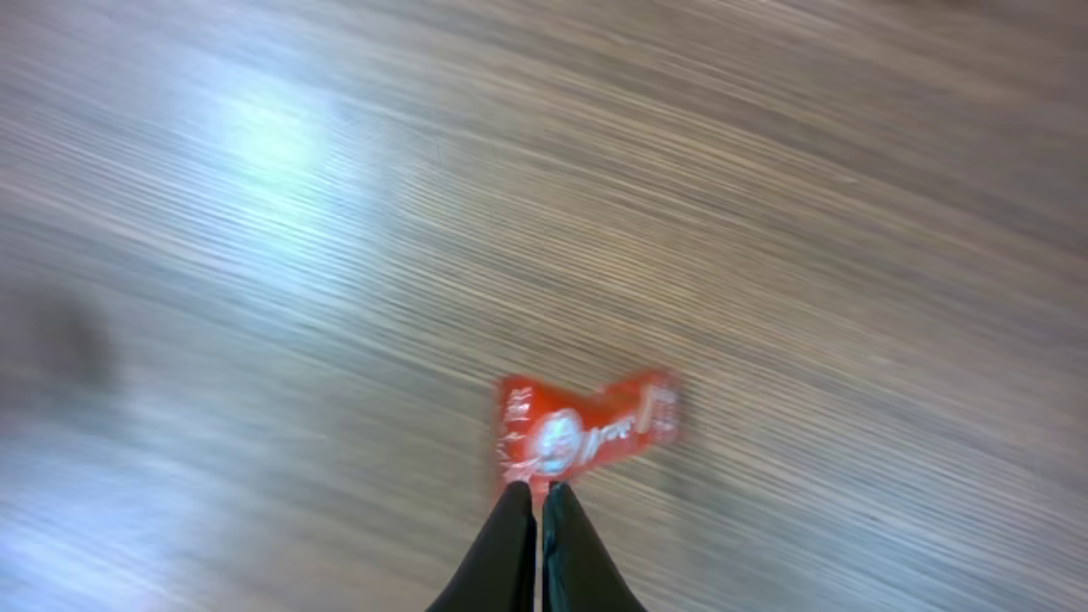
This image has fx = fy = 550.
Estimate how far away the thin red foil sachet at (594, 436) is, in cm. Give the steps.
Real size: about 8.0 cm
Edges: (496, 440), (676, 433)
Apparent size = sqrt((676 - 496)^2 + (440 - 433)^2) = 180 px
Distance from the camera = focal length * real size / apparent size = 550 * 8.0 / 180 = 24.4 cm
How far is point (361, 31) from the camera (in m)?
0.261
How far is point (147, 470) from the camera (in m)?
0.248
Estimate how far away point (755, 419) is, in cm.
24.6
